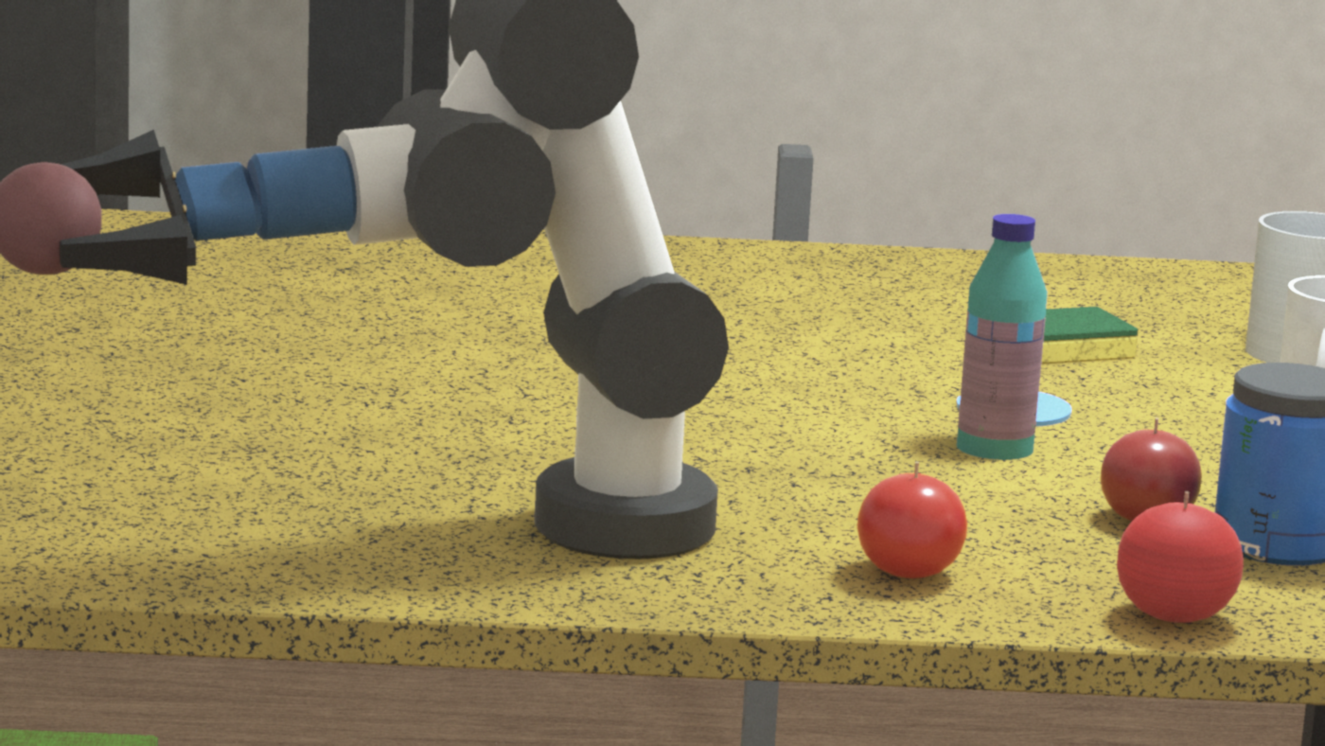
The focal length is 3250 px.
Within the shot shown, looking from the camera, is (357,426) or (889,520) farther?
(357,426)

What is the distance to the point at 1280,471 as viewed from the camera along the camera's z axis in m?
2.101

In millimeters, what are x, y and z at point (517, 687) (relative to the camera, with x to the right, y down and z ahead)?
(-189, 409, 4223)

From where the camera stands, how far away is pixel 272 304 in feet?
8.548

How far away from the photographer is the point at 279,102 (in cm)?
504.9

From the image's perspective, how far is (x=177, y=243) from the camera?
1.897 m

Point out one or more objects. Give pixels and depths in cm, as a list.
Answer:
- bottle (1003, 346): 228.6 cm

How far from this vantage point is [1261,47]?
5353mm

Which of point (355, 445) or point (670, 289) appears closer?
point (670, 289)

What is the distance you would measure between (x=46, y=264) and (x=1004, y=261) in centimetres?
70.8

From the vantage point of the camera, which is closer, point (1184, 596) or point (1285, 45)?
point (1184, 596)

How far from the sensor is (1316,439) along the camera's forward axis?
2093 mm

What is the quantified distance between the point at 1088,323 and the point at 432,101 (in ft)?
2.522

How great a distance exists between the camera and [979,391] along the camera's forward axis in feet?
7.550

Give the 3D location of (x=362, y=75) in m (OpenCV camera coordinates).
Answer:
(-0.401, -0.398, 4.349)

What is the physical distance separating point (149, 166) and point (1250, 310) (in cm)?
101.8

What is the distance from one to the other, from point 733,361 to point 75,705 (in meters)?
1.814

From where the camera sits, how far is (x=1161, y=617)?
78.57 inches
